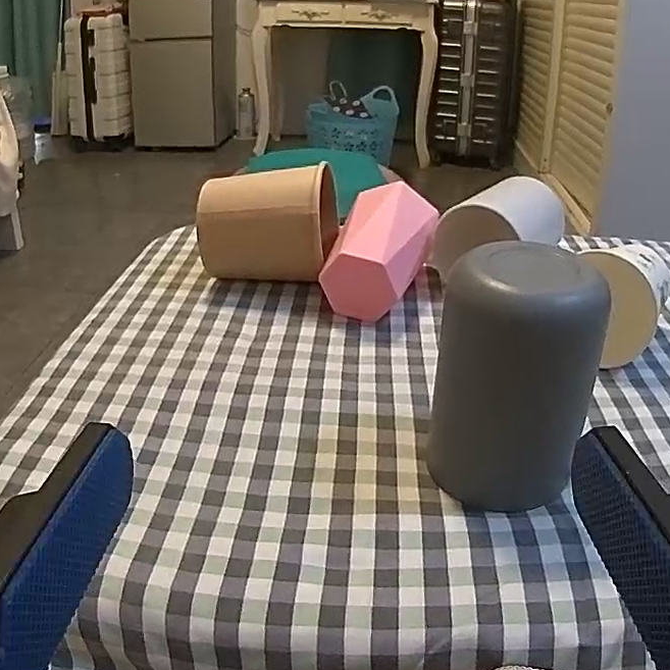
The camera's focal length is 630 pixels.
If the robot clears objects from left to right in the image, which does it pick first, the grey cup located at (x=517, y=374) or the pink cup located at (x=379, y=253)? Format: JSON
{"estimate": "the pink cup"}
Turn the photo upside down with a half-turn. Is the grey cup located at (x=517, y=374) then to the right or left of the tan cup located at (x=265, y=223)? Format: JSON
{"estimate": "left"}
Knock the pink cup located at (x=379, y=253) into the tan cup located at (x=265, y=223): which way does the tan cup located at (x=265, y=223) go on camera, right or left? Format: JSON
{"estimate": "left"}
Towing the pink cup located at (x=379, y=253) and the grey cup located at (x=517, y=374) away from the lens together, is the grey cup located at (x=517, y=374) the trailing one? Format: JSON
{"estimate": "yes"}
